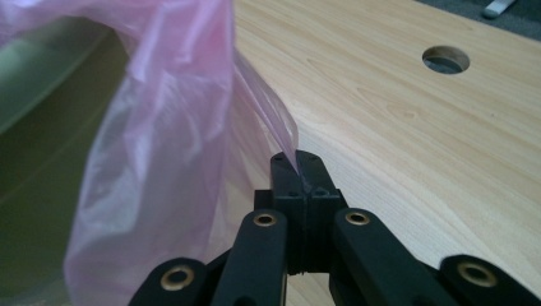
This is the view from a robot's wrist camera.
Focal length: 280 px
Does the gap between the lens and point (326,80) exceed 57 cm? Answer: Nope
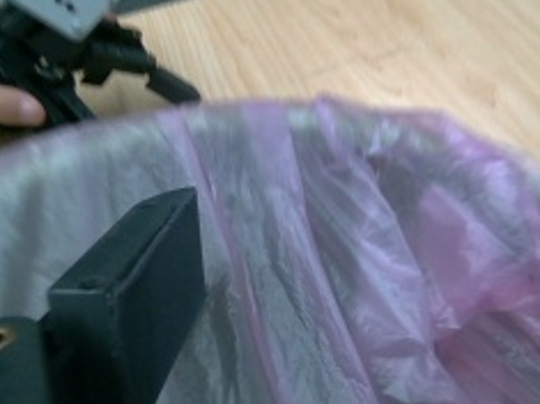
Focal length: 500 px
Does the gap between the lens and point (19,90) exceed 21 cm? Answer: Yep
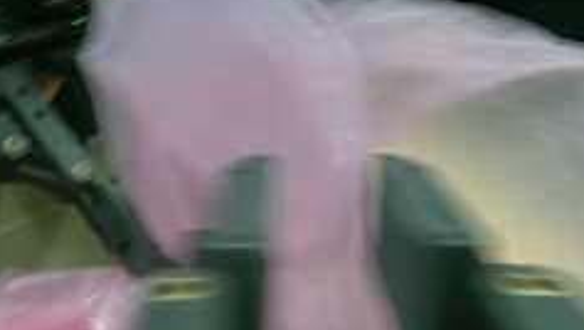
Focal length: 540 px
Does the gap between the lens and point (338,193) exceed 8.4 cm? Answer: Yep
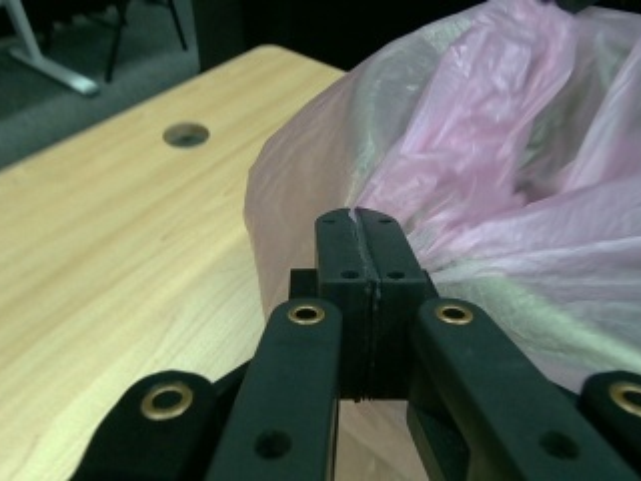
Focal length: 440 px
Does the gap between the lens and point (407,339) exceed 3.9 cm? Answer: Yep
